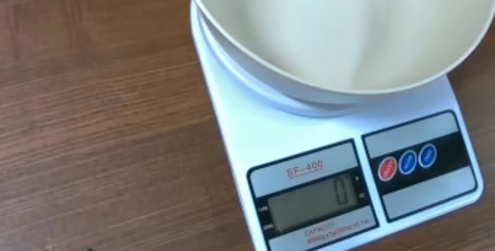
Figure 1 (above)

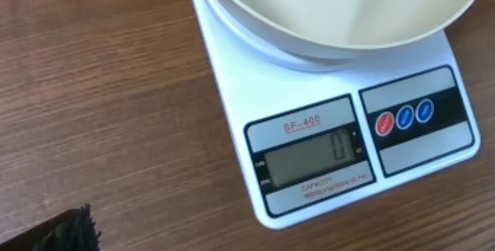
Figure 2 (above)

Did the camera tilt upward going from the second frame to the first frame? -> Yes
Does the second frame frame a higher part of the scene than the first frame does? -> No
